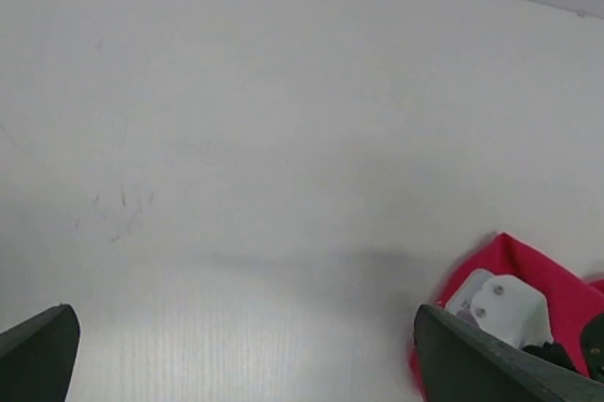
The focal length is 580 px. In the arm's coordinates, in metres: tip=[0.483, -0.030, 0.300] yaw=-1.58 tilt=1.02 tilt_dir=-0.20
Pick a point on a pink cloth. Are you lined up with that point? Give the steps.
Pink cloth: pixel (575, 301)
Where the gripper would land if it went straight down: (128, 314)
Error right in the picture ~ 0.358 m
Error up in the picture ~ 0.012 m
Picture right, in the arm's axes = (cos(yaw), sin(yaw)) = (cos(-1.58), sin(-1.58)) = (-0.009, -1.000)
Picture up, in the arm's axes = (-sin(yaw), cos(yaw)) = (1.000, -0.009)
Move = error right * picture right + error up * picture up = 0.358 * (-0.009, -1.000) + 0.012 * (1.000, -0.009) = (0.009, -0.358) m
Goal = tip + move = (0.483, -0.030) + (0.009, -0.358) = (0.492, -0.388) m
Length of the move = sqrt(0.009**2 + (-0.358)**2) = 0.358 m
Lined up (within 0.02 m)? 0.358 >= 0.02, so no
